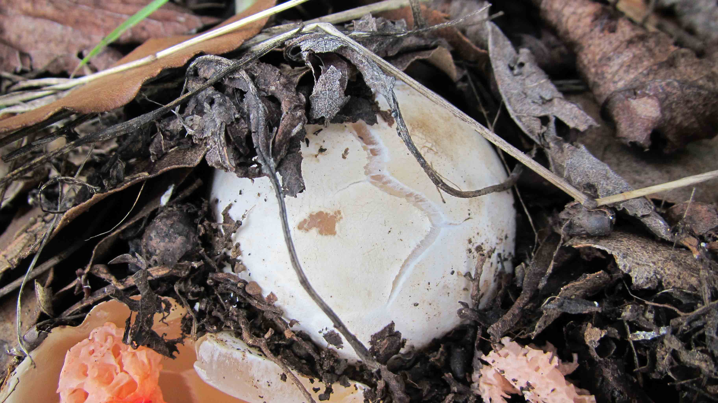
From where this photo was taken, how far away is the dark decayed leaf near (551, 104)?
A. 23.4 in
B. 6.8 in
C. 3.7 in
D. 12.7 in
C
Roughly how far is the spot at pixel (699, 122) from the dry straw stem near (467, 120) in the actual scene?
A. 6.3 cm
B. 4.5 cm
B
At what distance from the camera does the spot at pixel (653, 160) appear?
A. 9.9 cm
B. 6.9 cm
A
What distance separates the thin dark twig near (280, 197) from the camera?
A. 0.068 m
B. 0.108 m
A
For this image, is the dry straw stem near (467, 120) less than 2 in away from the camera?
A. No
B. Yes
A
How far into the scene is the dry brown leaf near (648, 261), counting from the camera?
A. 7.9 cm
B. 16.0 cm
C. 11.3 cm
A
